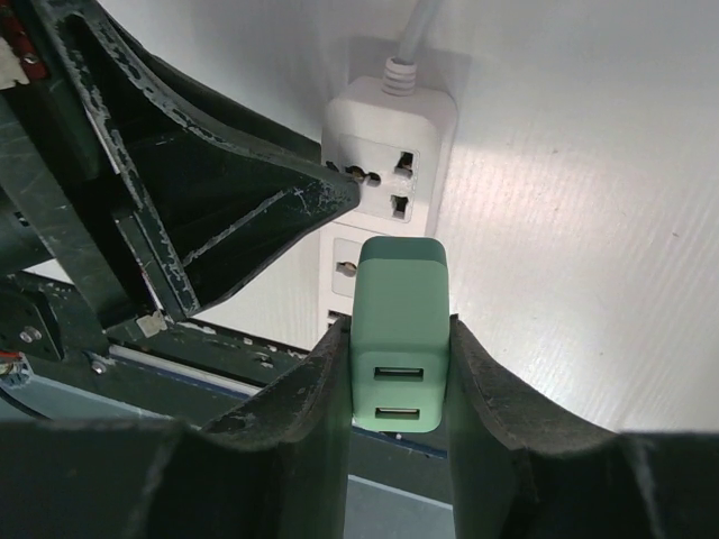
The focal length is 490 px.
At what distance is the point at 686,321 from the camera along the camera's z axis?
0.729 feet

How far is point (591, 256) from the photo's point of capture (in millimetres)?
220

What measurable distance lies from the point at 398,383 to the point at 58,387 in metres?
0.437

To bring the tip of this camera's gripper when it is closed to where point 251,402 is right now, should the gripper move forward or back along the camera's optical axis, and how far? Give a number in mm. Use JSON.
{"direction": "back", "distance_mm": 61}

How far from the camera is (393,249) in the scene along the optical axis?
0.470 feet

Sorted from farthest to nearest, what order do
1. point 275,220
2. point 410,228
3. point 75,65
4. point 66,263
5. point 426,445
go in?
1. point 426,445
2. point 410,228
3. point 275,220
4. point 66,263
5. point 75,65

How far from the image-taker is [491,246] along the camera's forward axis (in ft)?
0.769

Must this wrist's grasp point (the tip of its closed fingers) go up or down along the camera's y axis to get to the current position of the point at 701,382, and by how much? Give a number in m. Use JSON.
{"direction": "down", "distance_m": 0.043}

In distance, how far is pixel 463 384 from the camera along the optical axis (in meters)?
0.093

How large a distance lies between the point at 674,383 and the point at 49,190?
0.933 feet

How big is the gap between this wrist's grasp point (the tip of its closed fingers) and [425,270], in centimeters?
2.1

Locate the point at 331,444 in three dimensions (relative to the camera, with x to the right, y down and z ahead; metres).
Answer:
(-0.004, 0.029, 0.082)

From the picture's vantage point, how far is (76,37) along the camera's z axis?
0.113 meters

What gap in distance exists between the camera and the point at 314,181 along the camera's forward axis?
18.4 cm

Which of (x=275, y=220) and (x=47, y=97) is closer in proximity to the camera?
(x=47, y=97)

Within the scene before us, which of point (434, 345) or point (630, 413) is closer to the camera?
point (434, 345)

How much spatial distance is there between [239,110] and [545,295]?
0.167 metres

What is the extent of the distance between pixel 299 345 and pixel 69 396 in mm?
266

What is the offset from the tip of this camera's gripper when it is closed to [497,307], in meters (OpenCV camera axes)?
(0.061, 0.003, 0.105)

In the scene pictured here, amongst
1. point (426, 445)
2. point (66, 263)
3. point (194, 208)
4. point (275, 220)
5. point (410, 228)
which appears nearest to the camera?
point (66, 263)

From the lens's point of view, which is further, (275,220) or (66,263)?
(275,220)

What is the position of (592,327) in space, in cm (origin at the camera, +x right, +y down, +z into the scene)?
(12.2, 3.0, 24.2)

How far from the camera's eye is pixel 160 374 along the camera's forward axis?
0.386 metres

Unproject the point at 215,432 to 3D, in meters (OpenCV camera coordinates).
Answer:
(-0.020, 0.023, 0.069)

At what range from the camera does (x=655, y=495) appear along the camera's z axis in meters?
0.029

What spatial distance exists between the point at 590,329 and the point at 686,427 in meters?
0.090

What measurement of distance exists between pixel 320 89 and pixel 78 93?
0.118 meters
